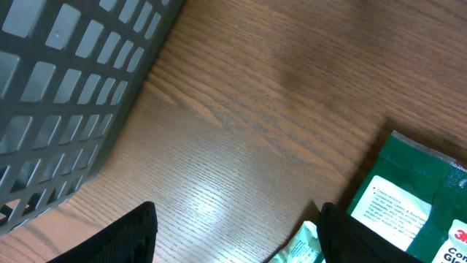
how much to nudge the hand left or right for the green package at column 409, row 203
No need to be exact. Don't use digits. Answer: Right fifteen centimetres
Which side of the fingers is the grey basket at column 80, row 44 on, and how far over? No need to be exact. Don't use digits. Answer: Left ten centimetres
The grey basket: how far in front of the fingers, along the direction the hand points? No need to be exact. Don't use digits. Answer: Nine centimetres
